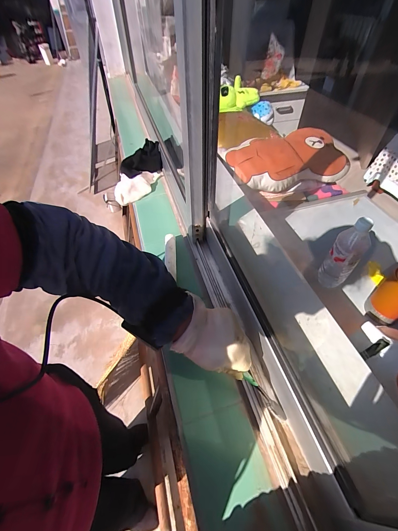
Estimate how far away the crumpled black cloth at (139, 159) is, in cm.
80.4
